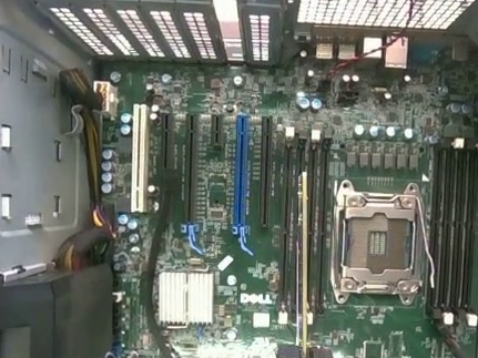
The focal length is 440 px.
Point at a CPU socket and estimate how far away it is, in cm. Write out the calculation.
Pixel: (377, 254)
Edges: (376, 294), (379, 193)
Size in the image = √((379 - 376)² + (294 - 193)²) = 101 px
Real size ≈ 8.4 cm
Depth = focal length · real size / size in the image = 440 · 8.4 / 101 = 36.6 cm
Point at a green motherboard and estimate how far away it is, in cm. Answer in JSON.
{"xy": [369, 155], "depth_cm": 36.2}
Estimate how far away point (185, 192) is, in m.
0.360
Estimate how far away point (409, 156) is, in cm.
36.0
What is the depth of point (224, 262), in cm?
36.5
